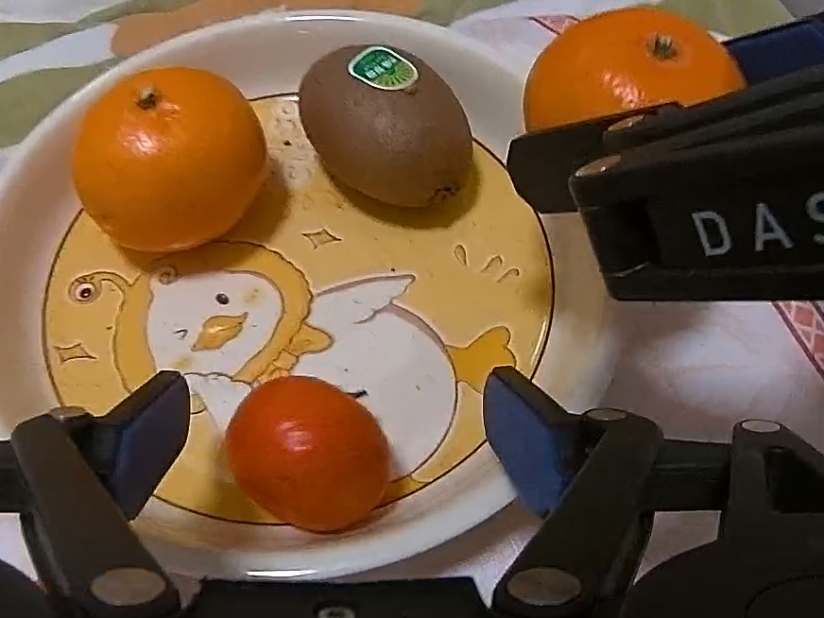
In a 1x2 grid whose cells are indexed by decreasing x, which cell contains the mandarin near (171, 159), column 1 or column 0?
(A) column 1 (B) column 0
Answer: (A) column 1
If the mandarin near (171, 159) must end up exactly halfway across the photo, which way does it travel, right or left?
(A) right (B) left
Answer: (A) right
